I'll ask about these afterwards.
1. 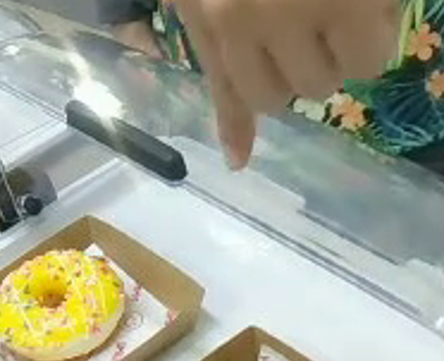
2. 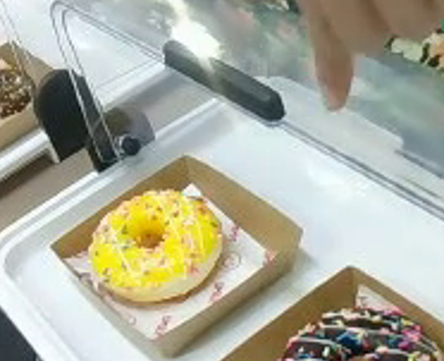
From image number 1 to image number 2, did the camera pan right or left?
Left

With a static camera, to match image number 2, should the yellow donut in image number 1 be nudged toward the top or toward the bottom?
Toward the top

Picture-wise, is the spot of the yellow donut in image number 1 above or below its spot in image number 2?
Below

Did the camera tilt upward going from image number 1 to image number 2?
No

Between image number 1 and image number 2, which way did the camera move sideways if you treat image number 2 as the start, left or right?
Right

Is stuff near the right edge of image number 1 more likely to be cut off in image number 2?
Yes

